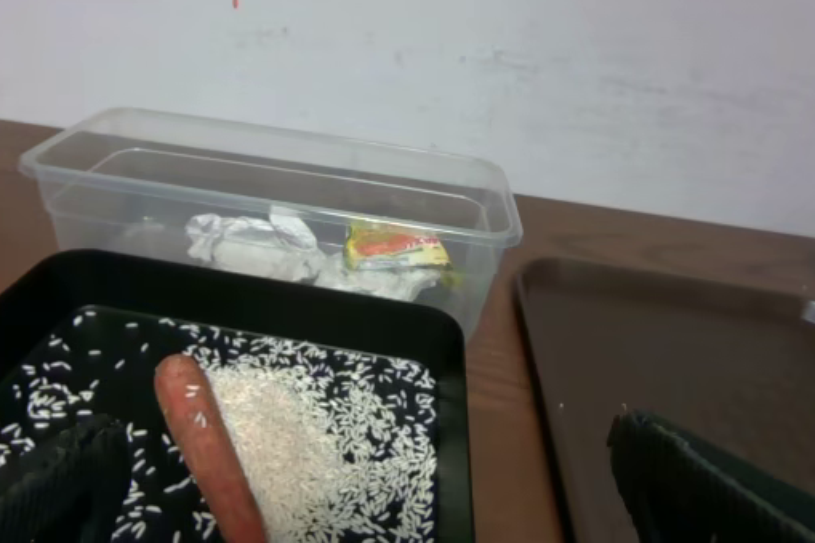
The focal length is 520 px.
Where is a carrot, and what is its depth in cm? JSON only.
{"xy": [188, 404], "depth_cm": 26.7}
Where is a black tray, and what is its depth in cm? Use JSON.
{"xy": [80, 279], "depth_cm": 35.0}
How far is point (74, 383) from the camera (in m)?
0.300
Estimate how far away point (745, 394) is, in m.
0.362
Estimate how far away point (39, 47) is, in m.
0.585
